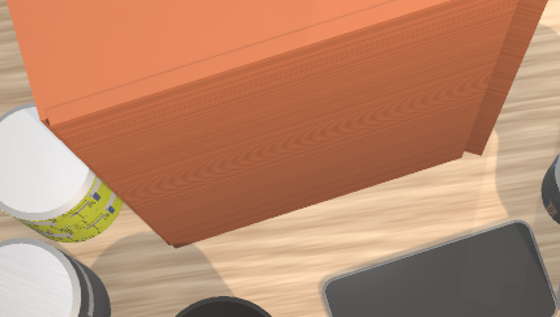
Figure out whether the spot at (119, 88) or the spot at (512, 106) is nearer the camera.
The nearer one is the spot at (119, 88).
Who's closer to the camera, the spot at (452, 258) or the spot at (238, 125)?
The spot at (238, 125) is the nearer one.
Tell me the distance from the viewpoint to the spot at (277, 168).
About 0.794 m.
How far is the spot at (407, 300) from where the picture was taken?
Approximately 0.925 m.
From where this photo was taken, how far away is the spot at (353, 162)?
That's 0.845 m.
